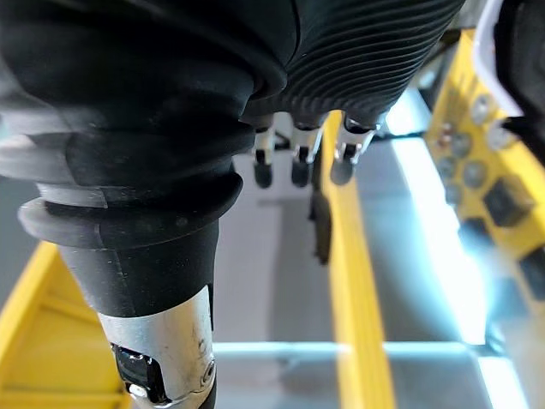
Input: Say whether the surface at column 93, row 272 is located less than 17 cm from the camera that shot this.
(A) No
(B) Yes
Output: (B) Yes
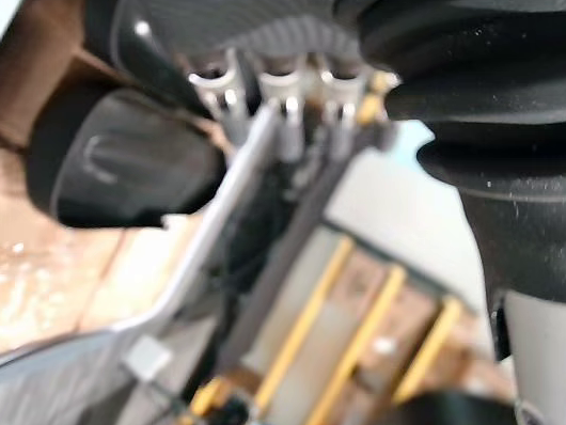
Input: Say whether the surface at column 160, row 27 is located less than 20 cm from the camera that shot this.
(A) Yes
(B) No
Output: (A) Yes
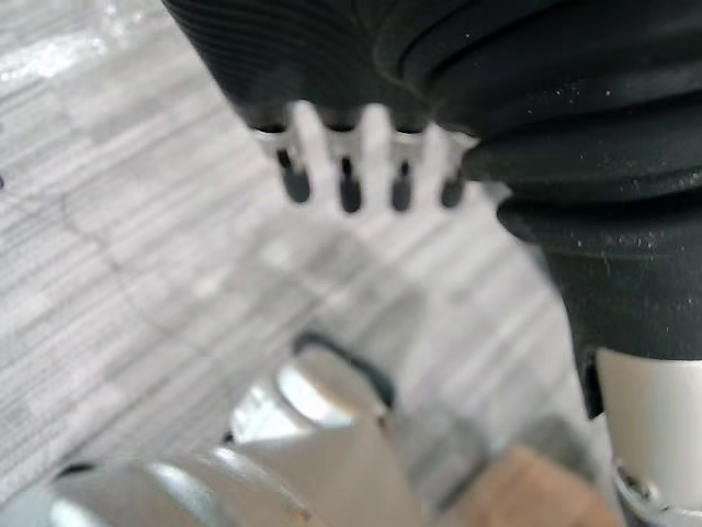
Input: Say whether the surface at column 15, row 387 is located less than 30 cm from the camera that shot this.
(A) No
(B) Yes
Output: (A) No
